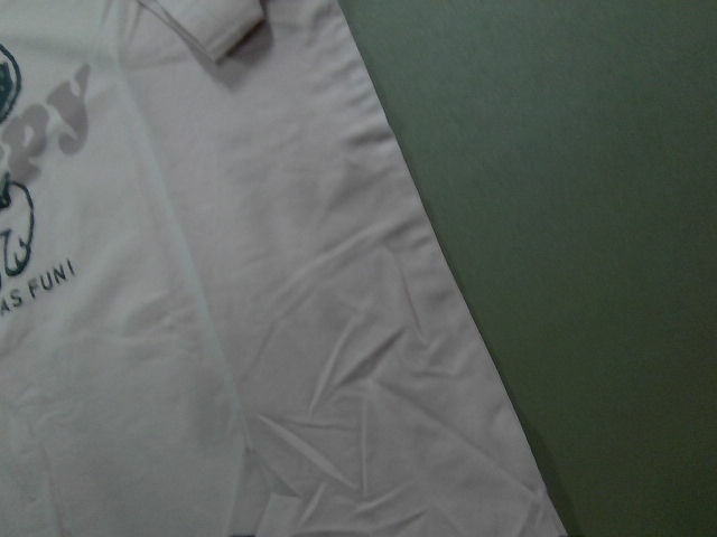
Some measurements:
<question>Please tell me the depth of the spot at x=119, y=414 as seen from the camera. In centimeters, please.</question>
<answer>25.4 cm</answer>
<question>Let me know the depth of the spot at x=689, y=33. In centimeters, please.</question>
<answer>19.1 cm</answer>
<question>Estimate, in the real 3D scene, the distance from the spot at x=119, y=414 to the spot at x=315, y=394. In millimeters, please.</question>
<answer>105 mm</answer>
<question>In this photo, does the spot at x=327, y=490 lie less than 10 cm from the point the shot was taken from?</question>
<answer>No</answer>
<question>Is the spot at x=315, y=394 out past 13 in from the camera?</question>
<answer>No</answer>
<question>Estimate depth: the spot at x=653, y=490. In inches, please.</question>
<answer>7.1 in</answer>
